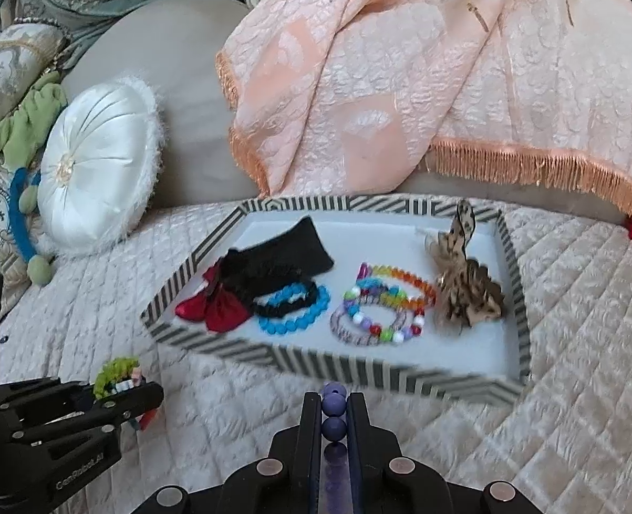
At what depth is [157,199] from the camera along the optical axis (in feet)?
2.165

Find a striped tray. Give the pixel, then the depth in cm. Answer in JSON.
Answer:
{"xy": [340, 363], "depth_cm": 20.1}

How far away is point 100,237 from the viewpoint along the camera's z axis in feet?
1.658

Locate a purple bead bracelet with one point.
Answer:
[334, 411]

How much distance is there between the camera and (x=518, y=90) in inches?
12.60

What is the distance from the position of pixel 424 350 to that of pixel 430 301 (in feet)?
0.166

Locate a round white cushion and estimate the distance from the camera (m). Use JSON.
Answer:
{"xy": [98, 164], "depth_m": 0.474}

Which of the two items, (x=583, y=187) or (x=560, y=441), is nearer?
(x=560, y=441)

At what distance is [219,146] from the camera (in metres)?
0.563

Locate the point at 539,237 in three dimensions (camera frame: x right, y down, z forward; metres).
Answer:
(0.271, -0.038, 0.330)

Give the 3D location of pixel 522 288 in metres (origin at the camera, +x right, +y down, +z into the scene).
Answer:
(0.162, 0.018, 0.218)

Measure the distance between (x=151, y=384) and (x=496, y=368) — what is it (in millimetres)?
246

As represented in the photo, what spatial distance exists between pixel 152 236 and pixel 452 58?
21.00 inches

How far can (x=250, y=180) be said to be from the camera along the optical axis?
0.573m

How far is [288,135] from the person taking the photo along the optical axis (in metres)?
0.470

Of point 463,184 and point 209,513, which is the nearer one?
point 209,513

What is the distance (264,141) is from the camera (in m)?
0.492

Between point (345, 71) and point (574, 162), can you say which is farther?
point (345, 71)

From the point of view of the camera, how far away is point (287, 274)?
30.4 cm

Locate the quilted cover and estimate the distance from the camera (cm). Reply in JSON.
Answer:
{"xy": [587, 369], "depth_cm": 18.1}

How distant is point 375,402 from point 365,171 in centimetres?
33.2

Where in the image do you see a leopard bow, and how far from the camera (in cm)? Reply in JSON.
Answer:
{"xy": [466, 285], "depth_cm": 22.4}
